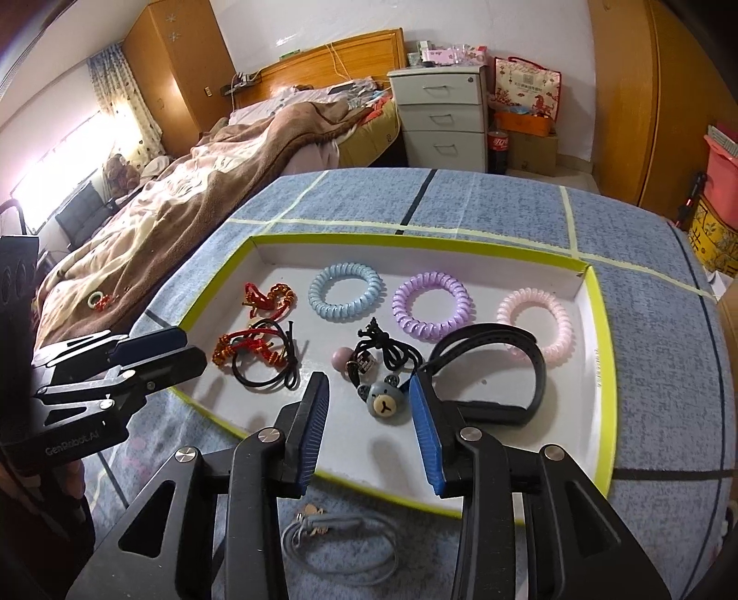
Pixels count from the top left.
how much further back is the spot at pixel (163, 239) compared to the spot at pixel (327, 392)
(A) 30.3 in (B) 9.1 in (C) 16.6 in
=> C
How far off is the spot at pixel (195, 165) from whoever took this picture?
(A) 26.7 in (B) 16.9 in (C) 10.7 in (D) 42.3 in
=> D
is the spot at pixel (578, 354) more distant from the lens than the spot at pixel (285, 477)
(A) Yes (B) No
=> A
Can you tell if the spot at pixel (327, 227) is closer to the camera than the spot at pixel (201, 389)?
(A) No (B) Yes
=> A
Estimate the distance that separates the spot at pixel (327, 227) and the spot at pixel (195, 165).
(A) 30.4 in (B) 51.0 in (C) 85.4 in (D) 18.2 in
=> B
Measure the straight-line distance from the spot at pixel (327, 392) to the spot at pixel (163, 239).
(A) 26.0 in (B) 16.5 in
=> A
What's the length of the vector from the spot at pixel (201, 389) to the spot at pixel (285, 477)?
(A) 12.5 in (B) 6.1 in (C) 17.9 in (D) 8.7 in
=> B
